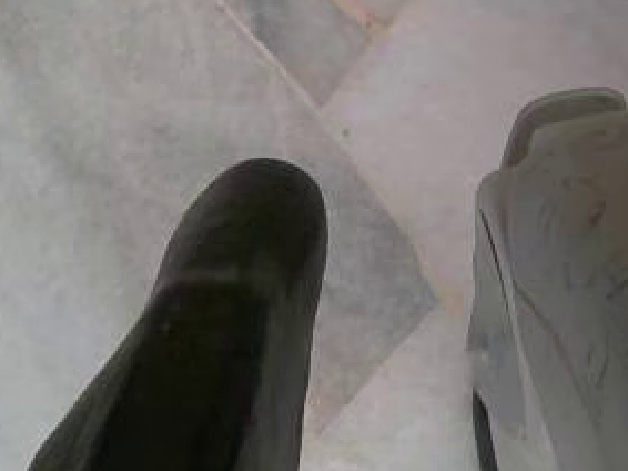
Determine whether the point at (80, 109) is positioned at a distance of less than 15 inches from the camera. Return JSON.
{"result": false}
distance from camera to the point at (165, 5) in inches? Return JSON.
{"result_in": 22.2}
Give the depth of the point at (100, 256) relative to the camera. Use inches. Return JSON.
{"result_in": 22.6}
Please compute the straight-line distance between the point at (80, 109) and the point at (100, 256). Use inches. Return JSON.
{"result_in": 3.5}
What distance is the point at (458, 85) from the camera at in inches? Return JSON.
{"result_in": 20.9}
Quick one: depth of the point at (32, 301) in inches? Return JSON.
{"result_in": 22.9}
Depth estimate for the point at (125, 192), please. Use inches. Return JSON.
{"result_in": 22.5}
